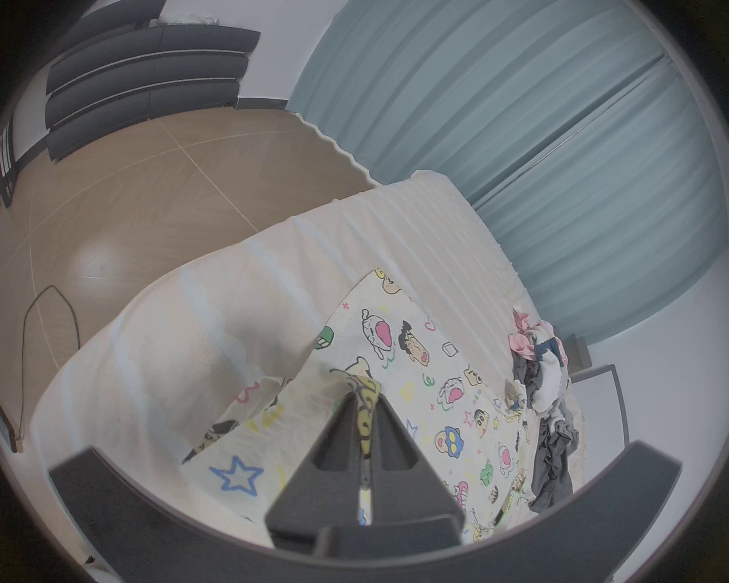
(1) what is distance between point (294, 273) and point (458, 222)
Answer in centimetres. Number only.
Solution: 63.3
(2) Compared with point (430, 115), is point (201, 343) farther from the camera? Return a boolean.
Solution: False
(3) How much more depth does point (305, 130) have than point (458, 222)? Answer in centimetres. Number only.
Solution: 62.3
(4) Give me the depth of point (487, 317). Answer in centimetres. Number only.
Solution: 43.1
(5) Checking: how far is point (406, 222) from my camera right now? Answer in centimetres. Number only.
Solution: 39.3
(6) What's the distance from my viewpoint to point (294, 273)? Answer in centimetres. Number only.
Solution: 19.8
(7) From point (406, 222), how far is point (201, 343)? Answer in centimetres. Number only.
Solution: 38.9
